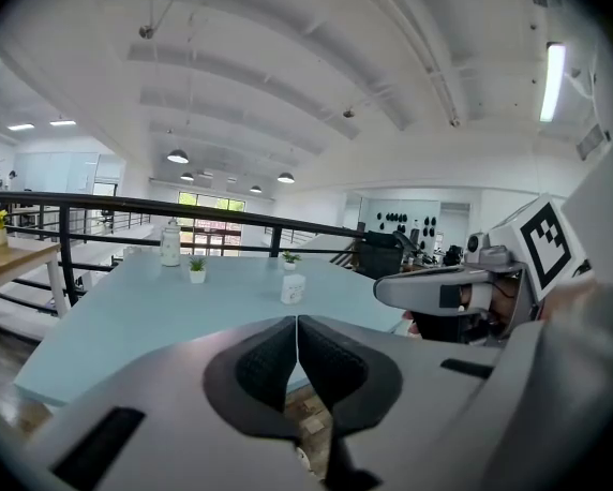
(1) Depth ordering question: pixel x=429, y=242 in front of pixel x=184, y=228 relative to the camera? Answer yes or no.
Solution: yes
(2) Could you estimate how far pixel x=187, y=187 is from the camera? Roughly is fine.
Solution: 17 ft
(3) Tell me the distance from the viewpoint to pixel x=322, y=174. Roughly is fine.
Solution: 16 ft
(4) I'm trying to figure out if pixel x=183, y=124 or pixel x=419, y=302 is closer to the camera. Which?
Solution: pixel x=419, y=302
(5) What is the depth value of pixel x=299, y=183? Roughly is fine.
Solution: 19 ft
